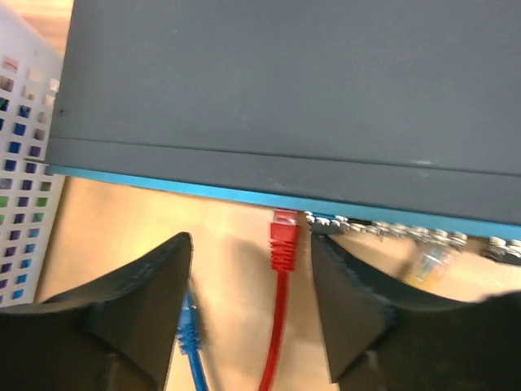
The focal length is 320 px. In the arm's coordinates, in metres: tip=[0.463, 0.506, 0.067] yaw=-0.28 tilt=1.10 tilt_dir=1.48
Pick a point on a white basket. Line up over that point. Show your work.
White basket: pixel (29, 63)
Going straight down, the gripper lands at: (264, 241)
Offset right in the image ~ -0.100 m
Offset up in the image ~ 0.089 m
Image right, in the arm's axes = (cos(yaw), sin(yaw)) = (cos(-0.28), sin(-0.28)) = (0.961, -0.276)
Image up, in the arm's axes = (-sin(yaw), cos(yaw)) = (0.276, 0.961)
Move = offset right * image right + offset up * image up = -0.100 * (0.961, -0.276) + 0.089 * (0.276, 0.961) = (-0.072, 0.113) m
New position = tip + move = (0.463, 0.506) + (-0.072, 0.113) = (0.391, 0.619) m
Distance to move = sqrt((-0.072)**2 + 0.113**2) = 0.134 m
Lined up before the move (within 0.02 m)? 0.134 >= 0.02, so no
